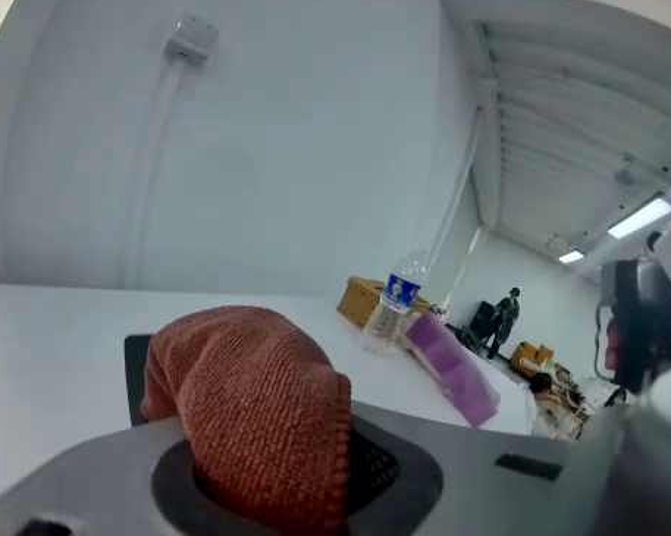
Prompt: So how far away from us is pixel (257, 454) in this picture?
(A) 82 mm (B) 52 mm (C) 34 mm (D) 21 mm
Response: (B) 52 mm

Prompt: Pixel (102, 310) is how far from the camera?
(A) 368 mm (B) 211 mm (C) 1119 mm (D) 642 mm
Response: (B) 211 mm

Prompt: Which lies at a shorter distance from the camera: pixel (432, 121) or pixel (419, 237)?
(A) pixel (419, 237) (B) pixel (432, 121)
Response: (B) pixel (432, 121)

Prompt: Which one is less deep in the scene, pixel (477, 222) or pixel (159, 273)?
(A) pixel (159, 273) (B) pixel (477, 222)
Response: (A) pixel (159, 273)

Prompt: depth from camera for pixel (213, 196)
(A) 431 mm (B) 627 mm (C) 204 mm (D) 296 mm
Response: (A) 431 mm

